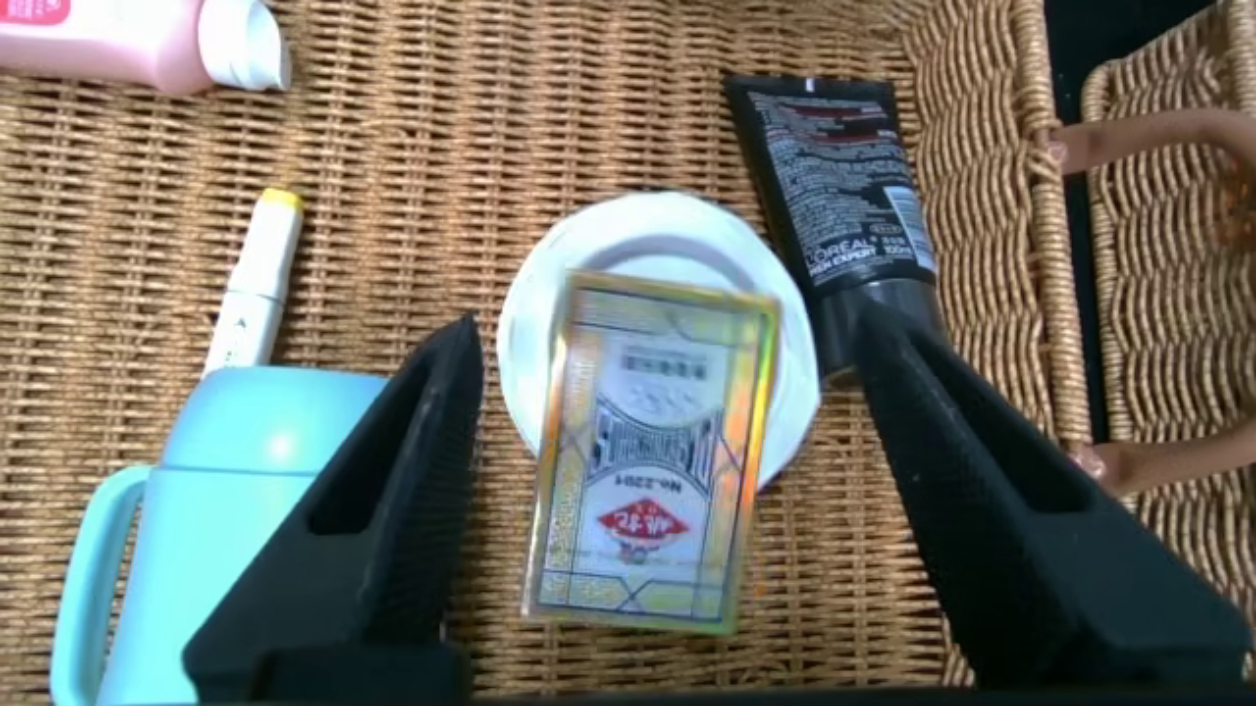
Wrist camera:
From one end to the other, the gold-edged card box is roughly 9.5 centimetres.
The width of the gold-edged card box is 6.2 centimetres.
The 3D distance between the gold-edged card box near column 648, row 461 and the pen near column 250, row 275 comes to 13.8 centimetres.
